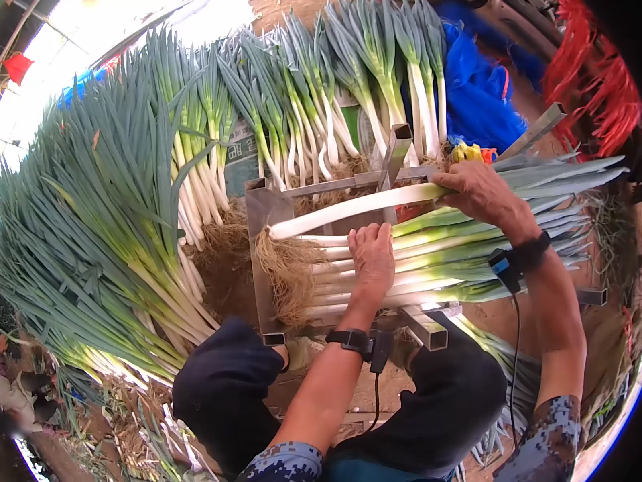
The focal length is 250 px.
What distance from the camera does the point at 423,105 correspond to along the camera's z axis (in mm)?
637

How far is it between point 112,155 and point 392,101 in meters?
0.85

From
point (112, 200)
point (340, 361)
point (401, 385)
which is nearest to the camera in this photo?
point (340, 361)

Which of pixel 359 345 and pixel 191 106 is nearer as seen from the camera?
pixel 359 345

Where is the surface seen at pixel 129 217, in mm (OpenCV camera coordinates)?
(-533, -70, 539)

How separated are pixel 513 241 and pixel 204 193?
31.05 inches

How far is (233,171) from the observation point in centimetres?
80.7

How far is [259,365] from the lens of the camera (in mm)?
389

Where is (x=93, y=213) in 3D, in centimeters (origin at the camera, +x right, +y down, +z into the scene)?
(-62.4, -8.0, 46.2)

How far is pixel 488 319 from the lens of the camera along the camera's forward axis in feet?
2.10

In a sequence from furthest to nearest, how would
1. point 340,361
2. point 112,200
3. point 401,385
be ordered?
point 401,385
point 112,200
point 340,361

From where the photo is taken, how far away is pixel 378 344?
1.202 feet

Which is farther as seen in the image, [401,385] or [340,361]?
[401,385]

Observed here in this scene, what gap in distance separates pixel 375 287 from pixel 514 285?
0.24 m

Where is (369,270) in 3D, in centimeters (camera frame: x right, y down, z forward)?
(8.8, 5.2, 44.1)

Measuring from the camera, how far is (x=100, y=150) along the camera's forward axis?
18.01 inches

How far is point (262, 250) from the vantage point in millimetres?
425

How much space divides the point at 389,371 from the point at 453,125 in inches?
31.94

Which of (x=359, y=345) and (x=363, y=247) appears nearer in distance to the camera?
(x=359, y=345)

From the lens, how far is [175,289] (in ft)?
2.08

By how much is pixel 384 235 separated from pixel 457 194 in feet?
0.56

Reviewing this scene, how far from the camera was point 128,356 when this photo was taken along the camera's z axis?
1.774 feet

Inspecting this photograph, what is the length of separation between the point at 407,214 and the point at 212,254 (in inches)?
23.76
